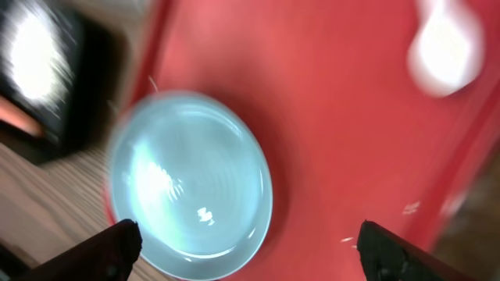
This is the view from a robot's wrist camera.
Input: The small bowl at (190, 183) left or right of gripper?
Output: left
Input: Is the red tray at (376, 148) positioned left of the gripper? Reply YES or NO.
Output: NO
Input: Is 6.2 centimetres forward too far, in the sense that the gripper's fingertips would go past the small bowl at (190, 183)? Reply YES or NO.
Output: NO
